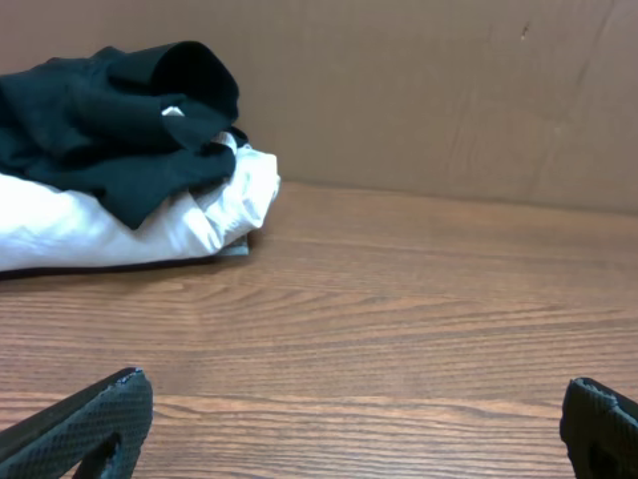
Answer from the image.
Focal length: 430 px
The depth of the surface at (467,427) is 0.289m.
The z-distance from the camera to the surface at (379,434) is 0.280m.
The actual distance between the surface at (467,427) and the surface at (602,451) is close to 0.236m.
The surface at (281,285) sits 0.410m from the camera.
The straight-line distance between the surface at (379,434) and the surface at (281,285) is 0.172m.
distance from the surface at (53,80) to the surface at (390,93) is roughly 0.360m
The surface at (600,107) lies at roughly 0.558m from the camera.
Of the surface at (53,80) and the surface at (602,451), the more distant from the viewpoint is the surface at (53,80).
